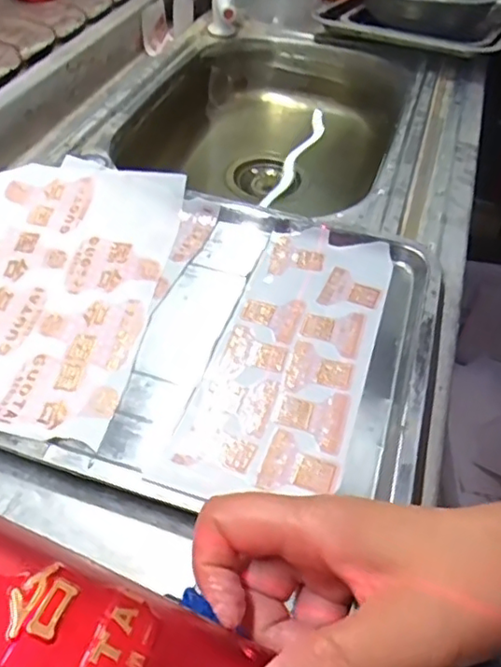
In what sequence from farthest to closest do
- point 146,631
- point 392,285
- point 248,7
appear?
1. point 248,7
2. point 392,285
3. point 146,631

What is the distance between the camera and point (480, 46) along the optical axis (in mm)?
814

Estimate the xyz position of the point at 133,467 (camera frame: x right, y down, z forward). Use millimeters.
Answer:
(-70, 80, 369)

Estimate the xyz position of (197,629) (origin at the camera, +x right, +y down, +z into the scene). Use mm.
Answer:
(-19, 104, 223)

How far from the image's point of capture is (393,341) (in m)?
0.466

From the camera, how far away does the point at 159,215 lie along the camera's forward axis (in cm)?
54.9

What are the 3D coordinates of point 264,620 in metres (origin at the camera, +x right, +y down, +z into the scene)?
(0.005, 0.111, 0.247)

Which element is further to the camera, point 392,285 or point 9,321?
point 392,285

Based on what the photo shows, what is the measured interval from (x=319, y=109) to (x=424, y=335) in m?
0.527

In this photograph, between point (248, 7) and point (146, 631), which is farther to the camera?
point (248, 7)

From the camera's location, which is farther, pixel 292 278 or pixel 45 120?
pixel 45 120

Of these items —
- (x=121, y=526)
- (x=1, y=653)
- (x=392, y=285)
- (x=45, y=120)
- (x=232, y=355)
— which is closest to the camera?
(x=1, y=653)

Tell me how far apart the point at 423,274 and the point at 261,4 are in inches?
25.09

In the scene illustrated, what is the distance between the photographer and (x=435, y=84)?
31.83 inches

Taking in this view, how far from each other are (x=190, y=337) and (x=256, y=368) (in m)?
0.058

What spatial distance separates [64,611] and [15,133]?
0.582 metres

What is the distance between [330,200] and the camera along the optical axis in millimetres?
769

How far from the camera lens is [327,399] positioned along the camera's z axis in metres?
0.419

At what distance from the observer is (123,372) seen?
0.428m

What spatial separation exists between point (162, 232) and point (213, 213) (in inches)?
2.00

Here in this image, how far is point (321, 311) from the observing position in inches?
18.97

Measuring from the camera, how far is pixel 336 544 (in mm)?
225

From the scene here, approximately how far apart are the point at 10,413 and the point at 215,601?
0.215 m
